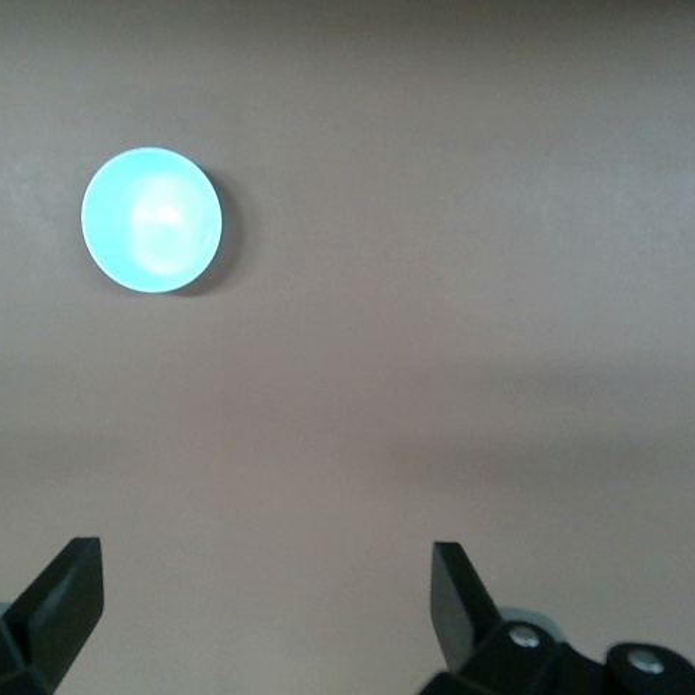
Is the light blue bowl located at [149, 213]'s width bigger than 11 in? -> No.
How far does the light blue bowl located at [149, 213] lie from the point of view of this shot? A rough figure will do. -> 20 in.
